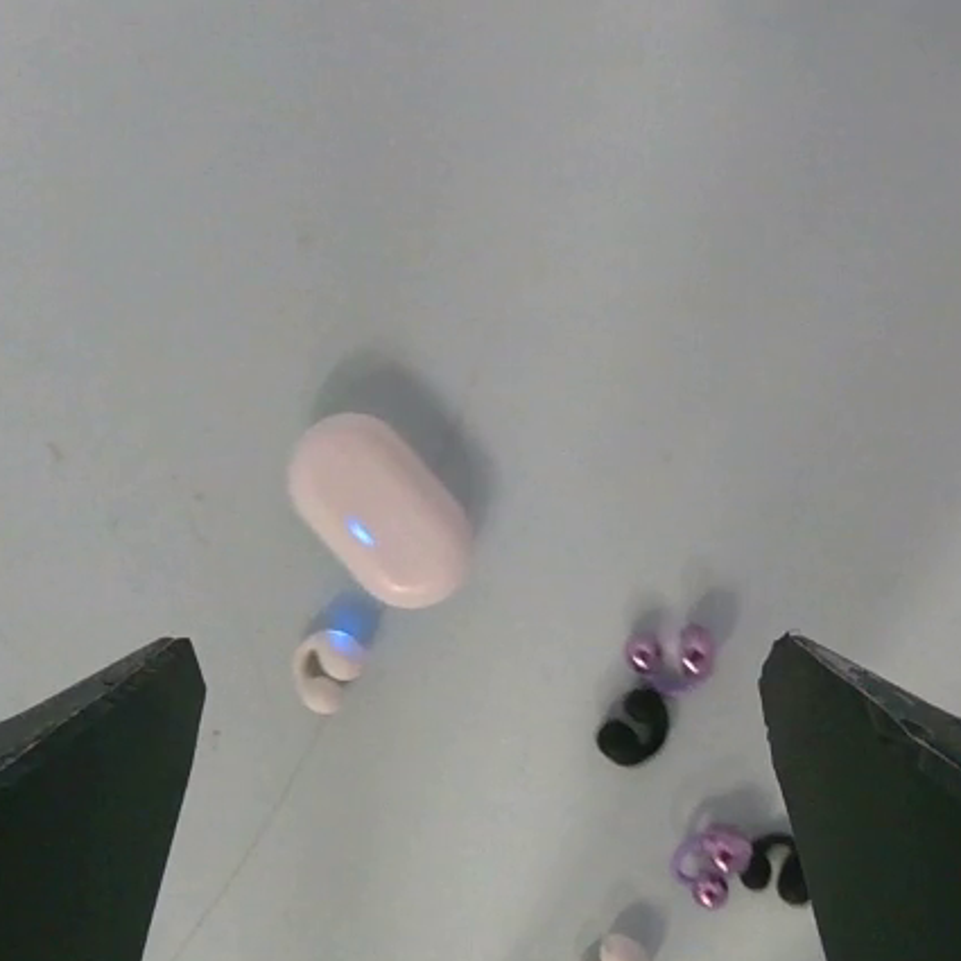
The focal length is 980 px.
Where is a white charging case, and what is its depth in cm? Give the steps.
Position in the image: (378, 505)
Edge pixels: (310, 431), (450, 591)
Size in the image = sqrt((450 - 310)**2 + (591 - 431)**2) = 213 px
Physical size ~ 6.6 cm
Distance = focal length * physical size / size in the image = 980 * 6.6 / 213 = 30.4 cm
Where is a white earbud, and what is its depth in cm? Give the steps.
Position in the image: (331, 652)
Edge pixels: (303, 702), (346, 633)
Size in the image = sqrt((346 - 303)**2 + (702 - 633)**2) = 81 px
Physical size ~ 2.8 cm
Distance = focal length * physical size / size in the image = 980 * 2.8 / 81 = 33.9 cm
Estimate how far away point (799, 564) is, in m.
0.32
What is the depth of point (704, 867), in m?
0.34
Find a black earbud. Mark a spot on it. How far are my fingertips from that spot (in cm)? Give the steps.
Where the fingertips would meet: at (479, 654), depth ~ 14.9 cm
Black earbud: at (631, 736), depth ~ 32.4 cm
Forward = object depth - fingertip depth = 32.4 - 14.9 = 17.5 cm
Right of the fingertips ~ 5.0 cm
Down from the fingertips ~ 4.7 cm
Distance = sqrt(forward**2 + right**2 + down**2) = sqrt(17.5**2 + 5.0**2 + 4.7**2) = 18.8 cm
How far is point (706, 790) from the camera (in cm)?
33.5
